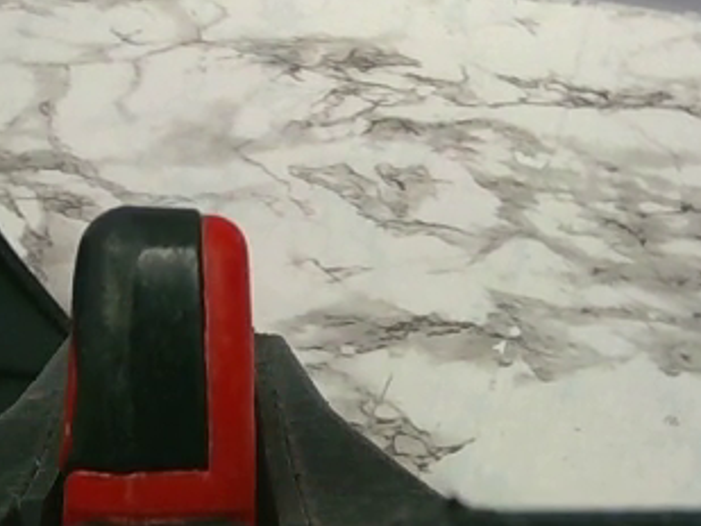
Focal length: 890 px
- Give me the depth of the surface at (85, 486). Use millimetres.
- 83 millimetres
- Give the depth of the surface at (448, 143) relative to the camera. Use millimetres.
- 440 millimetres
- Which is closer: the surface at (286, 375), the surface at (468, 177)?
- The surface at (286, 375)
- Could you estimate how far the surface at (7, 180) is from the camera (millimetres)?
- 436 millimetres
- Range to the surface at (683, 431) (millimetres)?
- 338 millimetres
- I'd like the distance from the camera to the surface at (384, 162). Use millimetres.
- 434 millimetres
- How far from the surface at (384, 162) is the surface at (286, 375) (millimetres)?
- 322 millimetres
